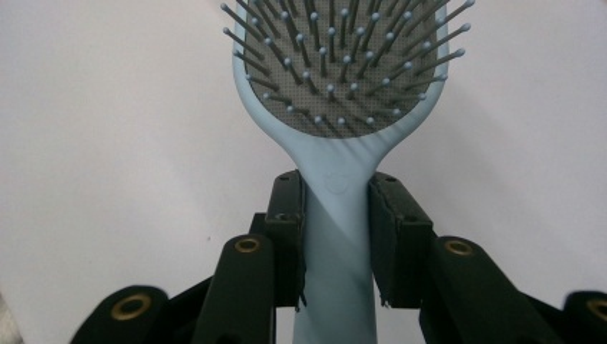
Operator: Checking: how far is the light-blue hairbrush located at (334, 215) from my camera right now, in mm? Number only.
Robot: 91
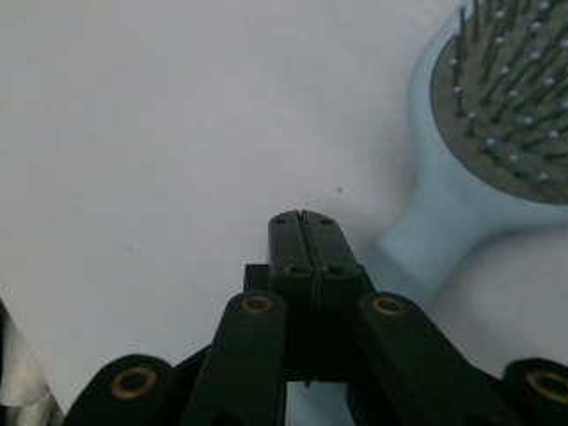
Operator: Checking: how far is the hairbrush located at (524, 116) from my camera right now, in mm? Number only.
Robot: 111
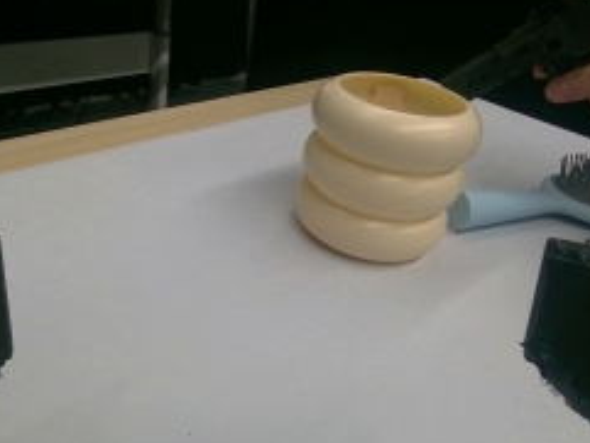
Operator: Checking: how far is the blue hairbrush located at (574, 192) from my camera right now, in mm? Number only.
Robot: 454
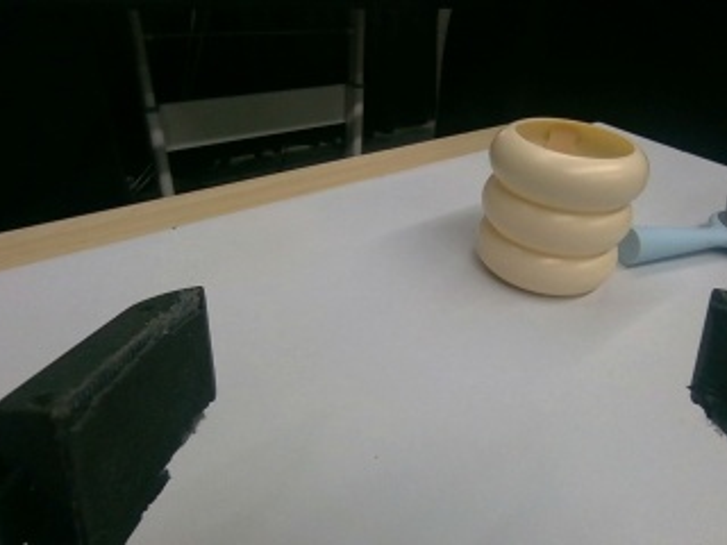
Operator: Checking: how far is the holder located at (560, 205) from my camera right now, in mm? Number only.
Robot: 289
